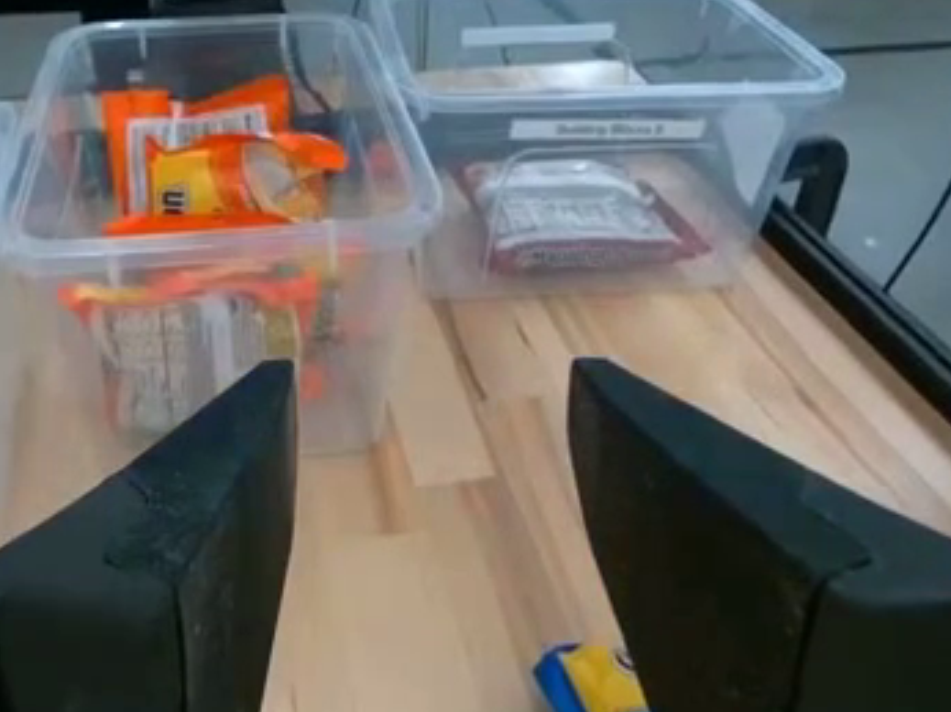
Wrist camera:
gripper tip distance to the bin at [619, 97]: 39.8 cm.
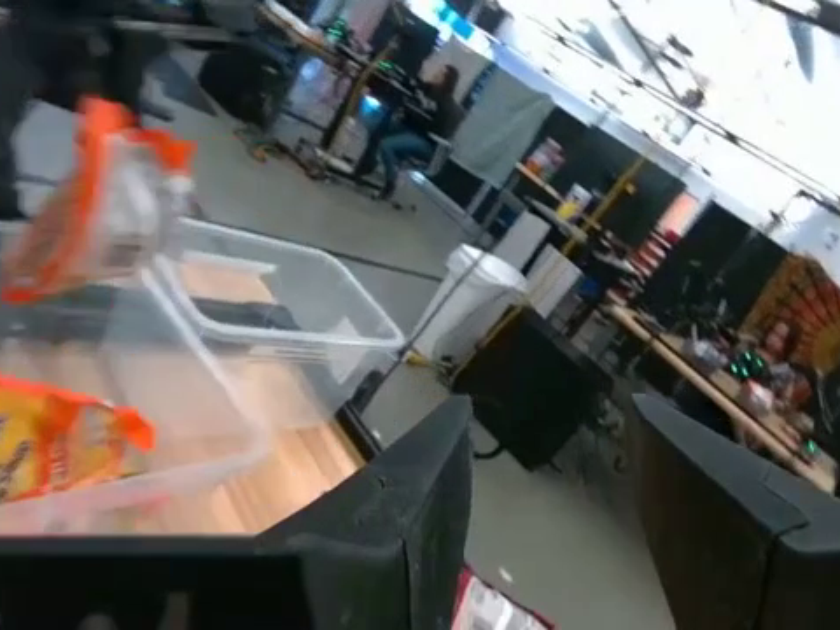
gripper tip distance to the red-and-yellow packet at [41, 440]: 35.6 cm.
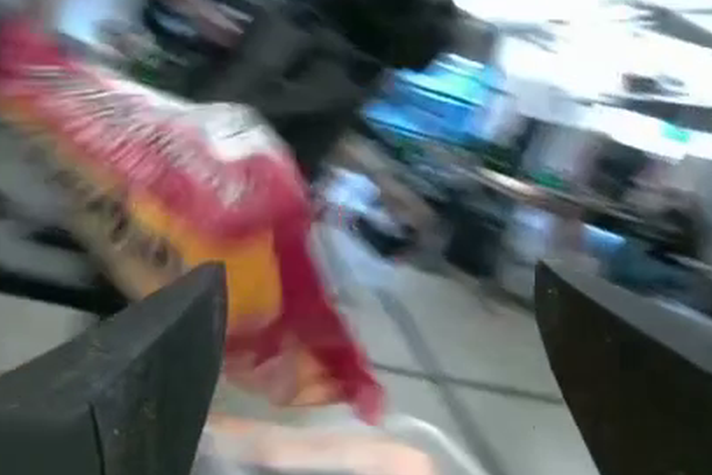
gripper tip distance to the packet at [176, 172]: 6.2 cm.
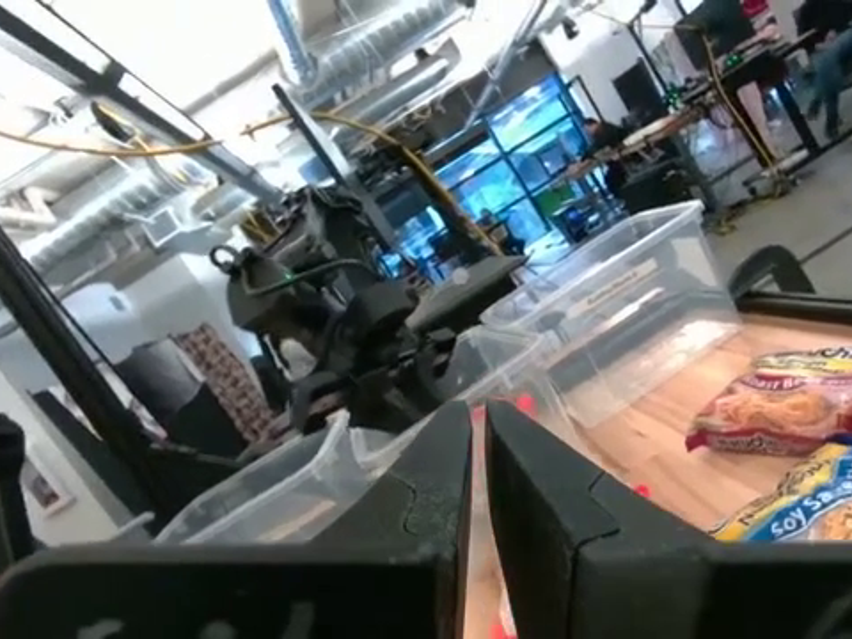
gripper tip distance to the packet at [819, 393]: 38.7 cm.
